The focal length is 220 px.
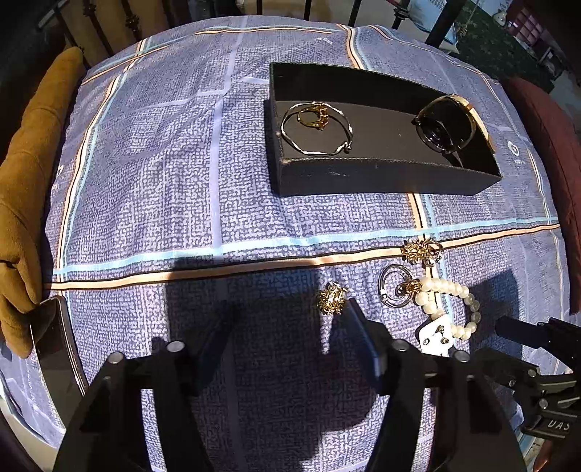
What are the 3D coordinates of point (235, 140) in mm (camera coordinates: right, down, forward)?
(-41, -77, 149)

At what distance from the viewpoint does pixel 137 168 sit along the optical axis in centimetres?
13.0

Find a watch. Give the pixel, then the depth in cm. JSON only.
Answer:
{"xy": [447, 123], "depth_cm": 17.4}

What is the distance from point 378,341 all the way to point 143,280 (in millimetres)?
133

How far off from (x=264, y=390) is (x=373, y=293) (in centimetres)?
8.9

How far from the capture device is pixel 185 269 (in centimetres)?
12.3

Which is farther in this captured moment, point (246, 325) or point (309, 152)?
point (309, 152)

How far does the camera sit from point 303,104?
0.16 metres

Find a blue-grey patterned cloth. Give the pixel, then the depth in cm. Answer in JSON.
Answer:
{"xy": [182, 182], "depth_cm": 13.6}

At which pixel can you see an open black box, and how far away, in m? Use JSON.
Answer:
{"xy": [381, 178], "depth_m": 0.129}

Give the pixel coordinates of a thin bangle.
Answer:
[316,129]

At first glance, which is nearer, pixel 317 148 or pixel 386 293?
pixel 386 293

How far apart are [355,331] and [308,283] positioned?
0.04m

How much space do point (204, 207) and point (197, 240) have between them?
0.072ft

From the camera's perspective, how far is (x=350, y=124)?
0.530ft

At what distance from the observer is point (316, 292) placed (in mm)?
129

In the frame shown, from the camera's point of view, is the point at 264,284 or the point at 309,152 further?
the point at 309,152

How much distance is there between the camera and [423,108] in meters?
0.15

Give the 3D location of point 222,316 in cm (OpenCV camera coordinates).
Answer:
(-3.2, 3.3, 9.8)

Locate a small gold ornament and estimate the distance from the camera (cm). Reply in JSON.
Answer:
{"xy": [331, 298], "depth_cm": 12.7}

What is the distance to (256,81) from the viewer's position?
0.524ft

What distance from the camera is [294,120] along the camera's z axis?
157 mm
